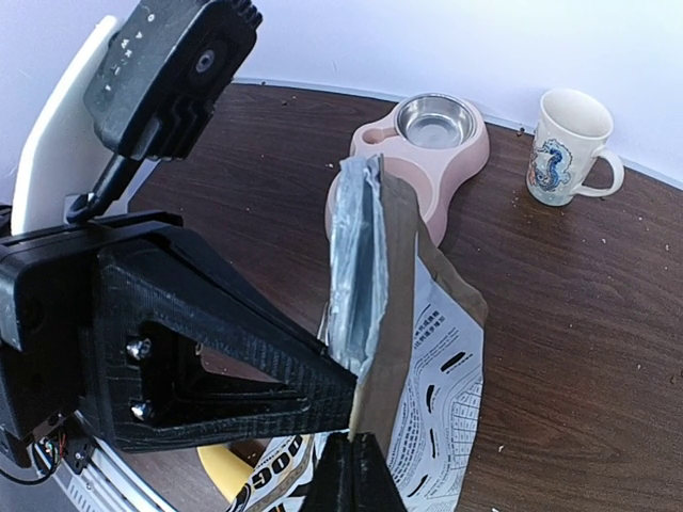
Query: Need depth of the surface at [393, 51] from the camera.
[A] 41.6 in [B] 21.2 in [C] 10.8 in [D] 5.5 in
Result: [B] 21.2 in
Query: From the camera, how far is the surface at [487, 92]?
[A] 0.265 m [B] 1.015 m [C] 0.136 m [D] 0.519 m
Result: [D] 0.519 m
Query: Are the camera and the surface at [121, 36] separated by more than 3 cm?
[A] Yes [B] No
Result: [A] Yes
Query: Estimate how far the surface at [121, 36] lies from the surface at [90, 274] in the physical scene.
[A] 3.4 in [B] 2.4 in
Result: [B] 2.4 in
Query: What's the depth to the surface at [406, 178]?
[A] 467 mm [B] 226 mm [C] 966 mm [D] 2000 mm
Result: [A] 467 mm
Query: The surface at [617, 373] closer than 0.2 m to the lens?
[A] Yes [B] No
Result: [B] No
